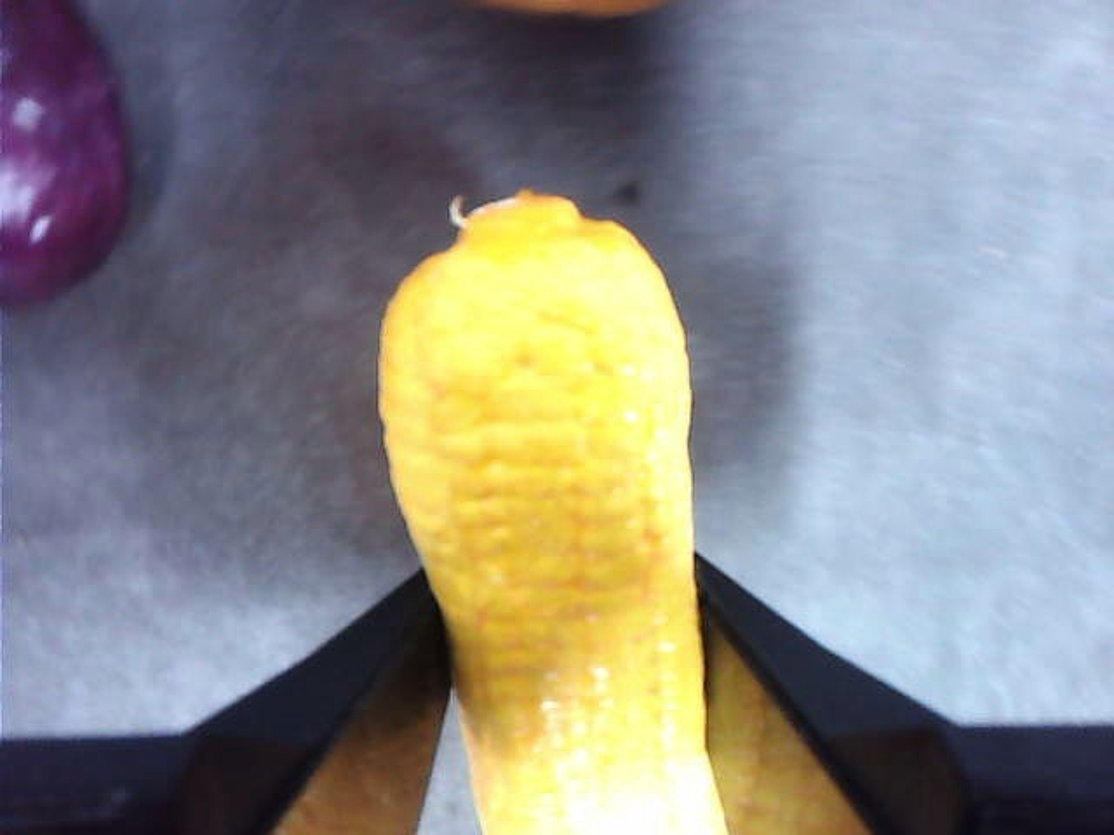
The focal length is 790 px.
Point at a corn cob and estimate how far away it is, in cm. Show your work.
Position in the image: (538, 470)
Opposite edges: (409, 531), (692, 508)
Apparent span = √((692 - 409)² + (531 - 508)²) = 284 px
Real span ≈ 3.7 cm
Distance from the camera = focal length × real span / apparent span = 790 × 3.7 / 284 = 10.3 cm
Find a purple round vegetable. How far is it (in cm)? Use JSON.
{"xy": [53, 146], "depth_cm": 9.3}
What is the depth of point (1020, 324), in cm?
16.8
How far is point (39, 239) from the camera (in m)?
0.097
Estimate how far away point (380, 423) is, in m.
0.138
